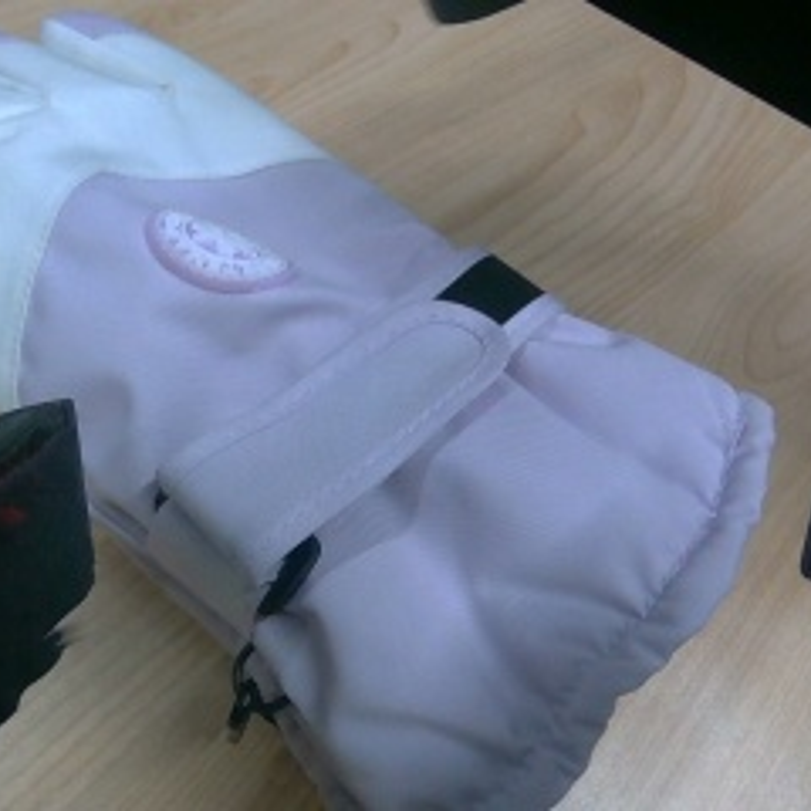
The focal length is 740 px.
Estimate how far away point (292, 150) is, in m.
0.182
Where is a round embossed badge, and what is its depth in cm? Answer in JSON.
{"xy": [211, 258], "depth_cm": 14.6}
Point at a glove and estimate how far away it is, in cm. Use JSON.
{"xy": [424, 481], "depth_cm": 13.2}
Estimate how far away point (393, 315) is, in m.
0.150
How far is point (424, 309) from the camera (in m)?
0.151
